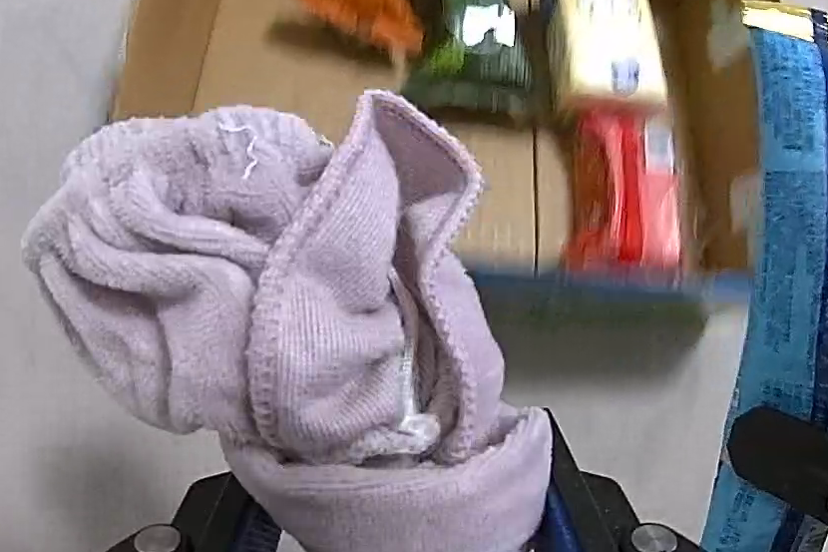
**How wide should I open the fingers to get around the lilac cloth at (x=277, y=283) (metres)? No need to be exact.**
About 0.05 metres

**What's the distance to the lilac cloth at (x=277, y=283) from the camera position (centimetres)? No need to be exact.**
About 7 centimetres

